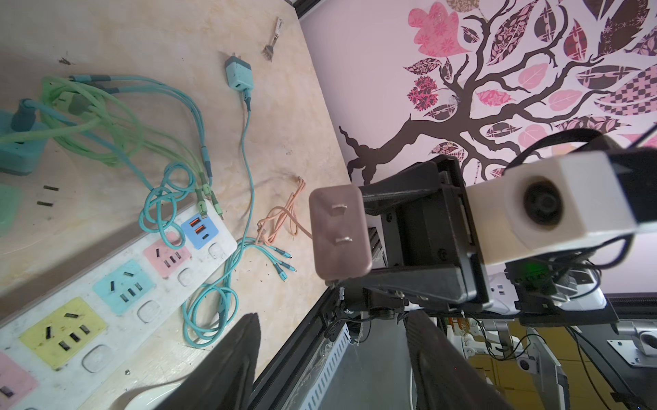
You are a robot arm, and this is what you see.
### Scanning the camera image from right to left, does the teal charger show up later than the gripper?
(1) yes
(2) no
1

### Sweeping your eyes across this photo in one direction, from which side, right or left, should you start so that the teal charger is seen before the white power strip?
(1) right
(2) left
1

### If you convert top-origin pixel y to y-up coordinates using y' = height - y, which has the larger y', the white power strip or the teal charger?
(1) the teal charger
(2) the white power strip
1

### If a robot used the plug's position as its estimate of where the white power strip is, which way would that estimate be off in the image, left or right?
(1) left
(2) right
2

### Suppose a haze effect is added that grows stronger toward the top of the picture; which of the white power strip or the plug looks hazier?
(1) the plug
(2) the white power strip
1

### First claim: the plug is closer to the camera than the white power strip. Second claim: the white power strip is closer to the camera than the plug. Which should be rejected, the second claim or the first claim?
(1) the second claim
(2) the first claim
1

